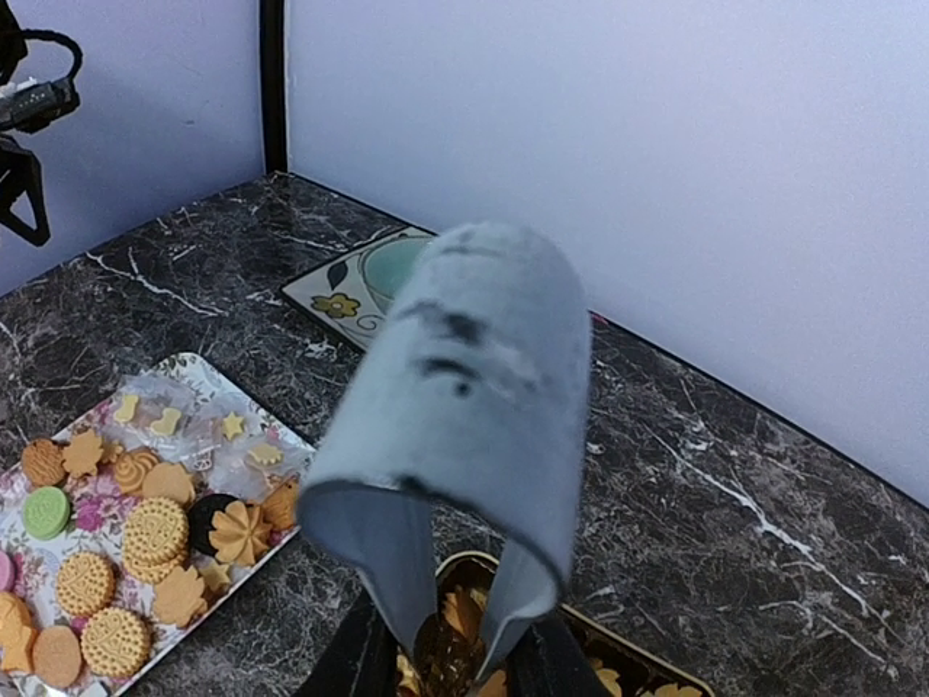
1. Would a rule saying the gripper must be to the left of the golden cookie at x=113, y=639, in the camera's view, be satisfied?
No
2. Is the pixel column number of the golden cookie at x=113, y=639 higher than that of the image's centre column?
No
